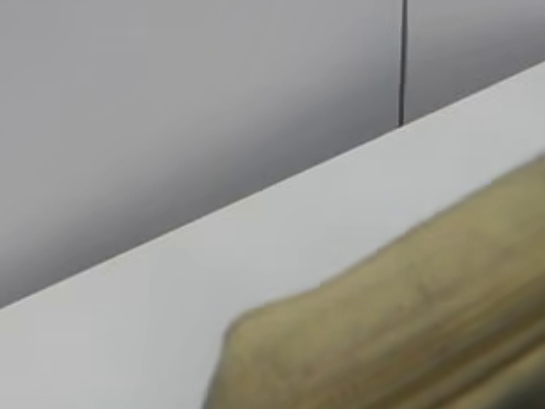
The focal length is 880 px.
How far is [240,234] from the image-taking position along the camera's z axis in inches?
20.02

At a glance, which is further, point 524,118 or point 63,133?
point 524,118

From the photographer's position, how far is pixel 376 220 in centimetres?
51.2

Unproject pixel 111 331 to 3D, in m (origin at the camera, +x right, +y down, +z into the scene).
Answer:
(-0.084, 0.066, 0.451)

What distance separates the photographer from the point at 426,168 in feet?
1.806

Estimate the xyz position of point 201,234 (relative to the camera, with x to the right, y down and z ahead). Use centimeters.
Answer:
(-4.2, 1.8, 51.1)

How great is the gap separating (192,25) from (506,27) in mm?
293

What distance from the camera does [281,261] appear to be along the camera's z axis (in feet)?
1.601

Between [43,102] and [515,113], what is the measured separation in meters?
0.306

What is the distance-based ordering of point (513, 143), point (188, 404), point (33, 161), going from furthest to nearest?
point (513, 143) → point (33, 161) → point (188, 404)

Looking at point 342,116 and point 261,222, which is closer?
point 261,222

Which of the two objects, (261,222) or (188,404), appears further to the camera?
(261,222)

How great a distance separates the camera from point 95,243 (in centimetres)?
53.8

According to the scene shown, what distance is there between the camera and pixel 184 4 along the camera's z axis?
0.506 metres

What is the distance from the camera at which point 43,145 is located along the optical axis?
1.588 feet

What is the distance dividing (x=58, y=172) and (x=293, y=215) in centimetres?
14.0

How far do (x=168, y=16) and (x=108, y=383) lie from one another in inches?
8.29

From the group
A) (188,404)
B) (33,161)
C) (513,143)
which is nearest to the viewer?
(188,404)

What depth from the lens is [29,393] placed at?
420 mm

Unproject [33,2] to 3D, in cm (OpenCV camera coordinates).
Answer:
(-12.1, -10.2, 44.4)

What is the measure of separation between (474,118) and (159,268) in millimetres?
239

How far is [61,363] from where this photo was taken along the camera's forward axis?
43.5 cm

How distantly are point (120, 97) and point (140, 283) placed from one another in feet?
0.357
